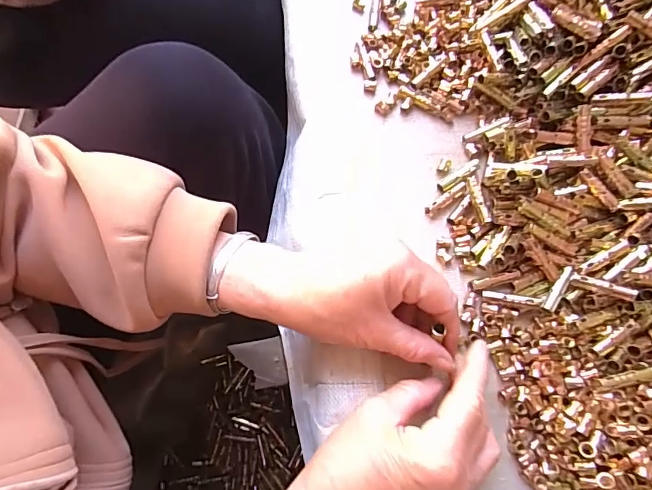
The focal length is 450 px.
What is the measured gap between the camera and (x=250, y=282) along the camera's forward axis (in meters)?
0.28

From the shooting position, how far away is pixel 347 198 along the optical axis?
354 millimetres

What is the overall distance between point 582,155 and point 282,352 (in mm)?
279

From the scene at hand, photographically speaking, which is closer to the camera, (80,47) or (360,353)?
(360,353)

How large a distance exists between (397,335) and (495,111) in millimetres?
220

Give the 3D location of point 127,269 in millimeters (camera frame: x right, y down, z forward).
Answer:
(-118, 14, 270)

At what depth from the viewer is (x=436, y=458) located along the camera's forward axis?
235mm

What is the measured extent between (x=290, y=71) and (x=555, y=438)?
346 mm

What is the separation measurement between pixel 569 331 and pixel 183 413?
0.47 metres

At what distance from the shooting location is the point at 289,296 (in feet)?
0.90

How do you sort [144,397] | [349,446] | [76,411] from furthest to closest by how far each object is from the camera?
[144,397] > [76,411] > [349,446]

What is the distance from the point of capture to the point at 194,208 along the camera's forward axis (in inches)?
11.28

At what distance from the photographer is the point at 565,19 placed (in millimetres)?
349

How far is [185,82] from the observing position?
331 millimetres

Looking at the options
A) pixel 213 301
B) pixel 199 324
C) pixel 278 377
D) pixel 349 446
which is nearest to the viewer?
pixel 349 446

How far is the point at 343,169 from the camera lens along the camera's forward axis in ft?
1.19

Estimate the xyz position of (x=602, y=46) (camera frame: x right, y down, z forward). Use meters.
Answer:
(0.214, -0.153, 0.349)

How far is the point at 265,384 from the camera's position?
36.2cm

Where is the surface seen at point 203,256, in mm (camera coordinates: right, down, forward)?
(-74, 7, 276)

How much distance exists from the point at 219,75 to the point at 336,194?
12.4 cm

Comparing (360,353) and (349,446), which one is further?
(360,353)

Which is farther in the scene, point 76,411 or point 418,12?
point 418,12

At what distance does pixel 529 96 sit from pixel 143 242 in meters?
0.31
